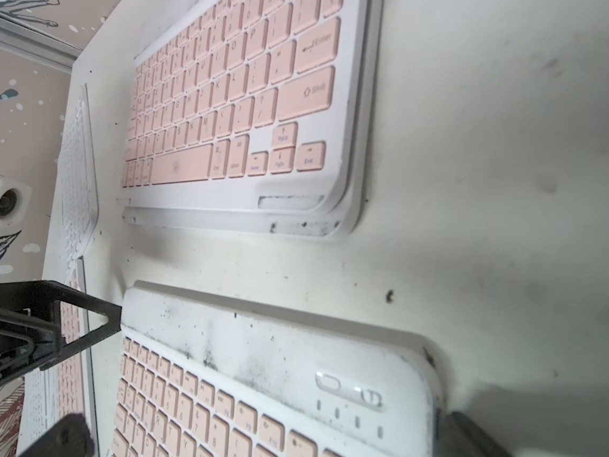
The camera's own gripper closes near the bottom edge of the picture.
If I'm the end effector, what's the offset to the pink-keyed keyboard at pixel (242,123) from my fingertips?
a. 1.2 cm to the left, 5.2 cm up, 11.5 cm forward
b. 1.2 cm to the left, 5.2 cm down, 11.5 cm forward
a
